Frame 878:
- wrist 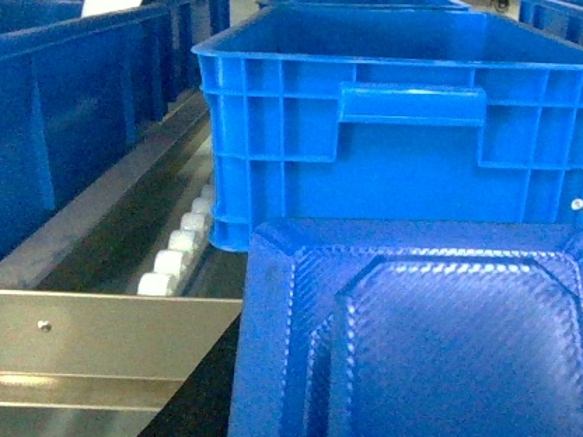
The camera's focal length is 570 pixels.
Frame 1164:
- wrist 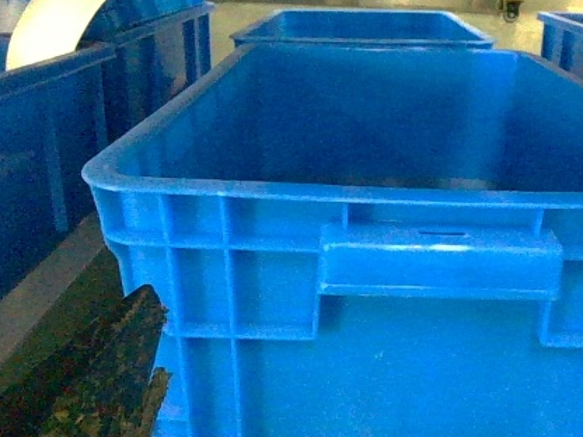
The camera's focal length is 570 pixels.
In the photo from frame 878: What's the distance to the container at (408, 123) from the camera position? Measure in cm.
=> 39.0 cm
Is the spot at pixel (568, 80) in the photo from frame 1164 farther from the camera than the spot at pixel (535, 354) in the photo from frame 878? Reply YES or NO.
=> YES
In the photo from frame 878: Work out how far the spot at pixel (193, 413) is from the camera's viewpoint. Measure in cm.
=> 7.0 cm
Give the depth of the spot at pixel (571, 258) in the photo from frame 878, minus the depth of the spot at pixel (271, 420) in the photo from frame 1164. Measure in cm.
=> -24.4 cm
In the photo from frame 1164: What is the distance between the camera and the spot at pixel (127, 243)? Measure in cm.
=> 25.9 cm
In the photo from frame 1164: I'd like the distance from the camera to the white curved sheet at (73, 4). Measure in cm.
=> 58.6 cm
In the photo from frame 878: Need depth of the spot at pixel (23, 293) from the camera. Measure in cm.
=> 40.8 cm
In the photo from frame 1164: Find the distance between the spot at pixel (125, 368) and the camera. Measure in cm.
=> 9.1 cm
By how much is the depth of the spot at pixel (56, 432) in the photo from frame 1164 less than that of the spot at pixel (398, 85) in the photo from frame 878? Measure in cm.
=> 31.4 cm
